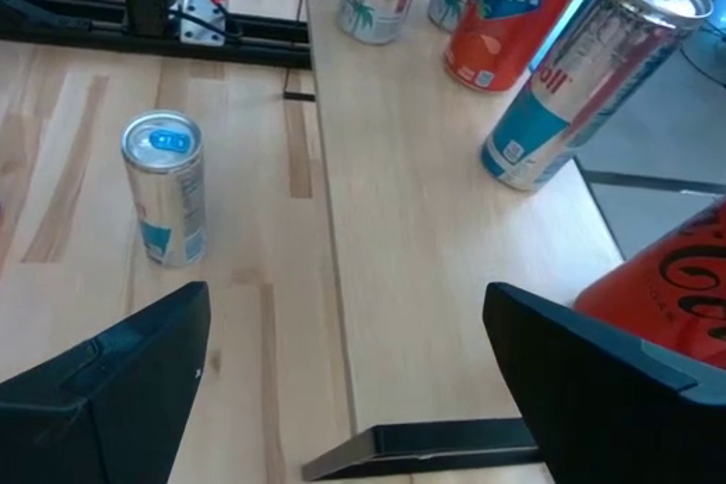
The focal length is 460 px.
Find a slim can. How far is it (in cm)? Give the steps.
Pixel: (161, 136)
Edges: (132, 191), (203, 185)
Size in the image = √((203 - 132)² + (191 - 185)²) = 71 px
Physical size ≈ 4.8 cm
Distance = focal length × physical size / size in the image = 460 × 4.8 / 71 = 31.1 cm
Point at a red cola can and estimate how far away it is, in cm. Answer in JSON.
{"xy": [684, 295], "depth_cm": 19.4}
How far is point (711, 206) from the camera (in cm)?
19.5
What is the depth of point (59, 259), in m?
0.380
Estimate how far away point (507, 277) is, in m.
0.274
